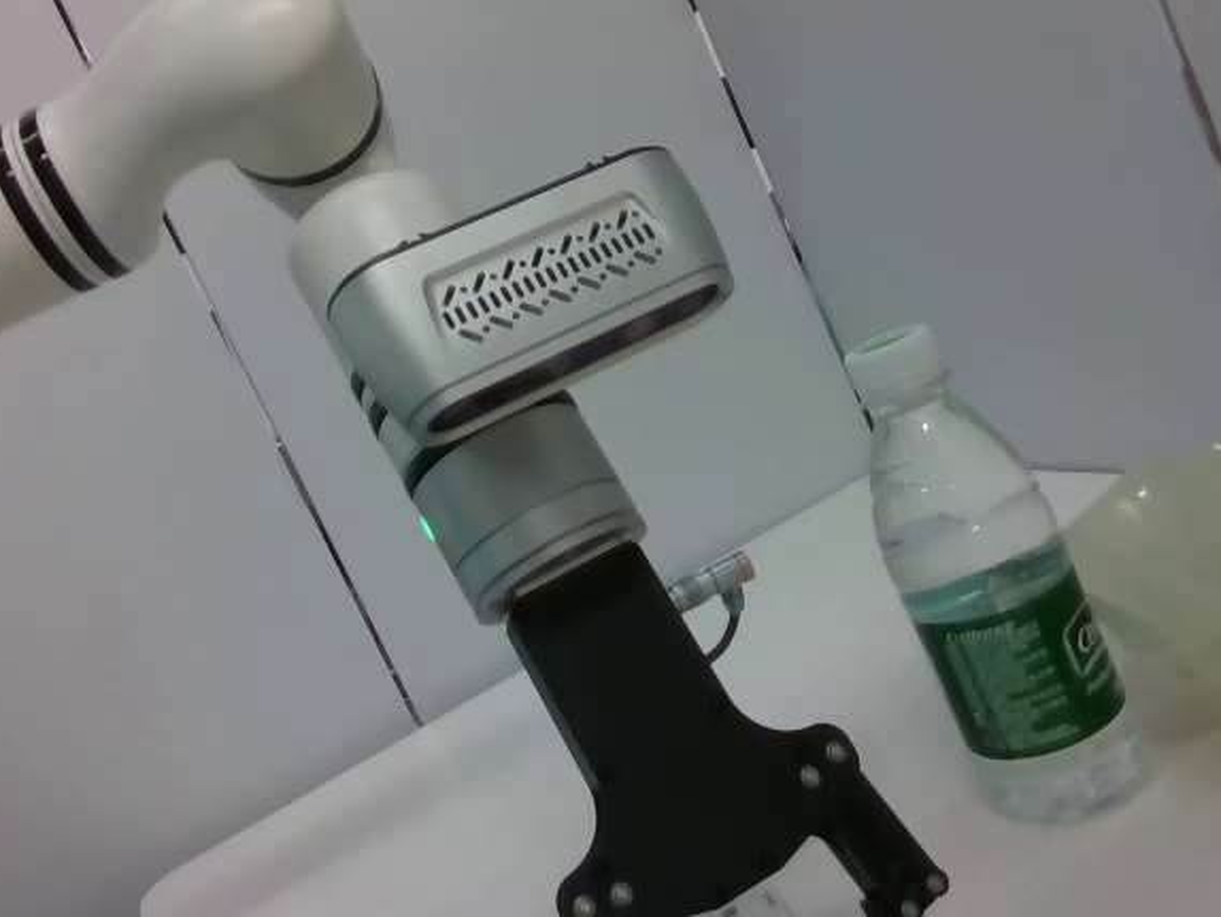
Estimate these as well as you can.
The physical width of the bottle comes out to 58 mm.
